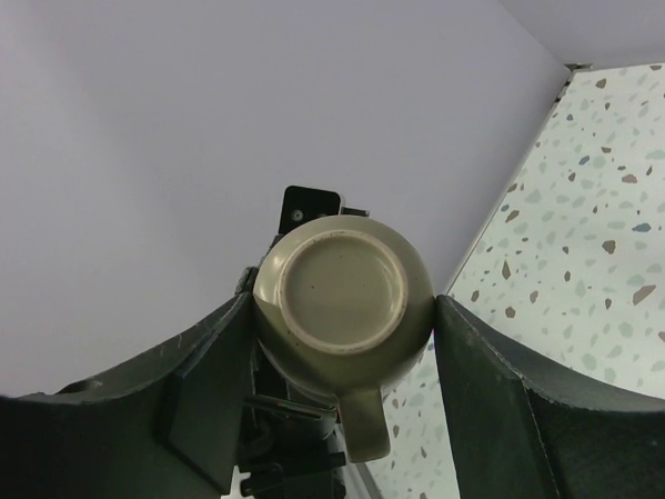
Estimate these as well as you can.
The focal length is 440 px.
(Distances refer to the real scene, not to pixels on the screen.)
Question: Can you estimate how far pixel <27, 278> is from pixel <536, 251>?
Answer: 676 mm.

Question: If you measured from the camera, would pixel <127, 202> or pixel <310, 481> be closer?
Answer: Pixel <310, 481>.

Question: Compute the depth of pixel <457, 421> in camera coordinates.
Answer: 111 mm.

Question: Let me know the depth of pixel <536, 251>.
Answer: 584 mm.

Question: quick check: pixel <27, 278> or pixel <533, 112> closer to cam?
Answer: Pixel <27, 278>.

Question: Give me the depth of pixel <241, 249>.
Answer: 647 mm.

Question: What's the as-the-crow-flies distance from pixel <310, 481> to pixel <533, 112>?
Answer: 671 mm.

